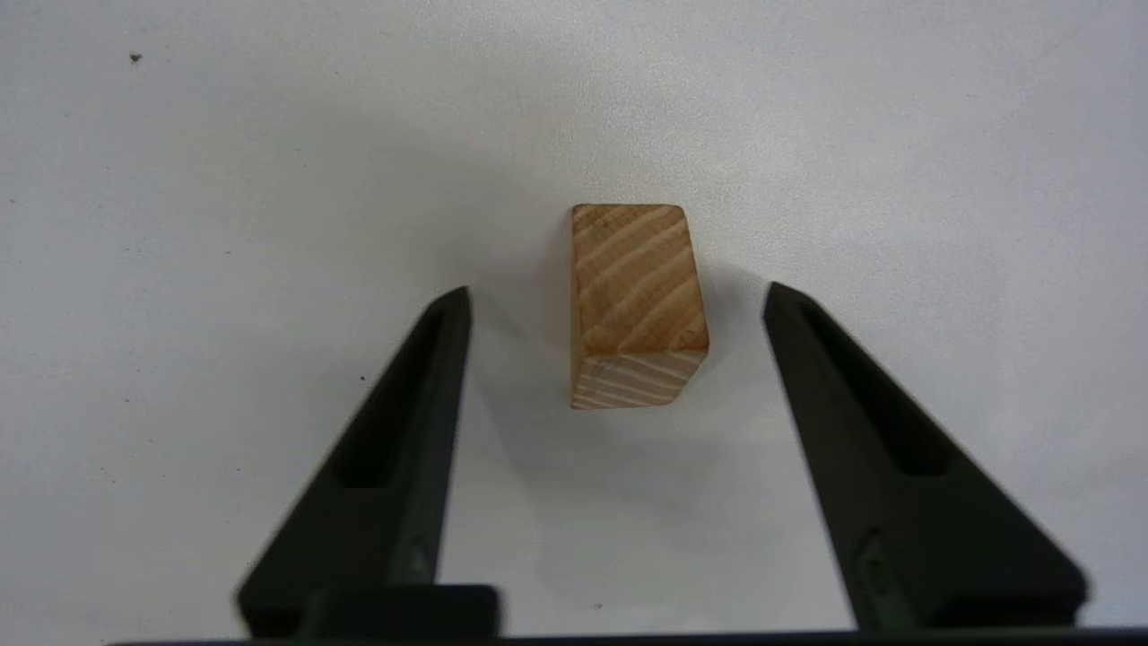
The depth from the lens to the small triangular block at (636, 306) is 11.7 centimeters.
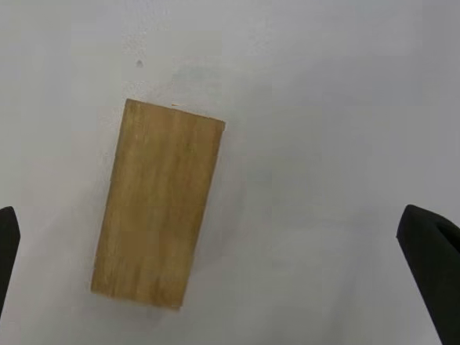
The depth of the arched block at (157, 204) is 15.4 centimeters.
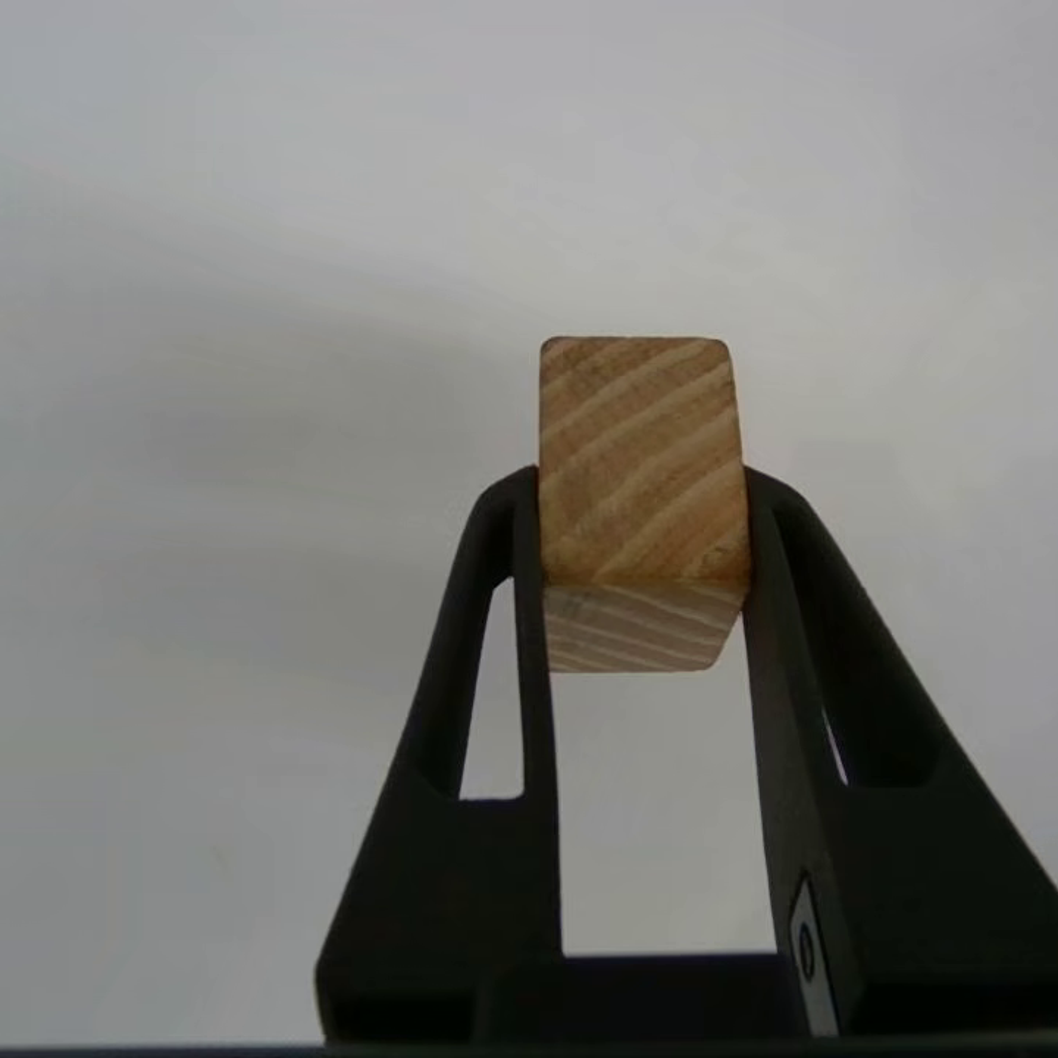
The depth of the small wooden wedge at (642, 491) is 11.9 centimeters.
